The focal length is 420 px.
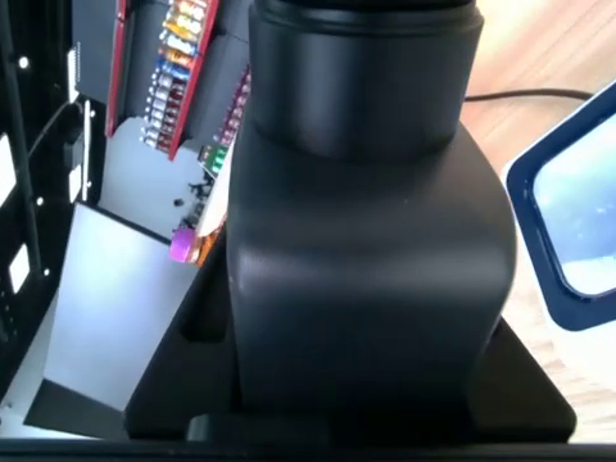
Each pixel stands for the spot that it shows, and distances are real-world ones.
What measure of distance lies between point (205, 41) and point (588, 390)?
201.0 cm

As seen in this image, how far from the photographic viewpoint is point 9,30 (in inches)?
134.35

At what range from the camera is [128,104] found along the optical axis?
227.4 cm

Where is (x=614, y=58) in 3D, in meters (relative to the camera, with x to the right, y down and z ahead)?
(0.196, -0.111, 0.275)

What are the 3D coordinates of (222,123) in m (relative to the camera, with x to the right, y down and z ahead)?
(-0.487, -0.611, 2.385)

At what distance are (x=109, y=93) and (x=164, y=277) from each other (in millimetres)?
1747

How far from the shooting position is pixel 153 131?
7.578 feet

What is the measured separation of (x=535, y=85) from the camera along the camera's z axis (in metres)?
0.33

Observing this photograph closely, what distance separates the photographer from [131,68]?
2119 mm

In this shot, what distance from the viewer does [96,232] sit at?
2.328 ft

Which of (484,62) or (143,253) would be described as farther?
(143,253)

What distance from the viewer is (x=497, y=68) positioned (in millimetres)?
384

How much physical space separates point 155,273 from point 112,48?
179.0cm

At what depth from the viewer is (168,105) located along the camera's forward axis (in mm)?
2183

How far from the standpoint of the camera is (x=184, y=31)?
6.197ft

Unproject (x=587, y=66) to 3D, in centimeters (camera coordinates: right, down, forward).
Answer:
(19.1, -11.3, 29.3)

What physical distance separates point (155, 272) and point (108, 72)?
6.049 ft

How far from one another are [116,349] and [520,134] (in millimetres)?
915

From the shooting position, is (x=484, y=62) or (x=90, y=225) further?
(x=90, y=225)

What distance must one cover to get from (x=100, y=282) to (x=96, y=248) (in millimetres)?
92
